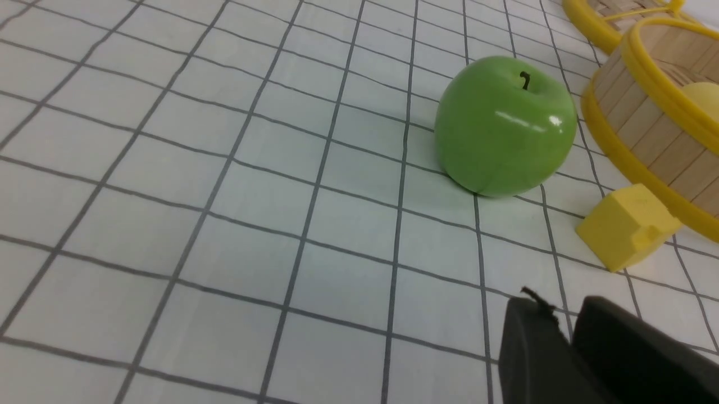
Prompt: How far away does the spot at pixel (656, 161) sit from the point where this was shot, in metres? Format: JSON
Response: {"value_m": 0.357}

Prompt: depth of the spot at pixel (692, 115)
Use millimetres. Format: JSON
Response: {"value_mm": 331}

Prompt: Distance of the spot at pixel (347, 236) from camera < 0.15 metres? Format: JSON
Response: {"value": false}

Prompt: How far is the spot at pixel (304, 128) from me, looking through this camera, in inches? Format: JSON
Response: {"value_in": 11.9}

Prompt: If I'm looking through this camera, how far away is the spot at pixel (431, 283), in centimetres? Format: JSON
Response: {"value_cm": 25.2}

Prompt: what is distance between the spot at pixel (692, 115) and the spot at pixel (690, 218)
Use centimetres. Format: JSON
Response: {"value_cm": 7.2}

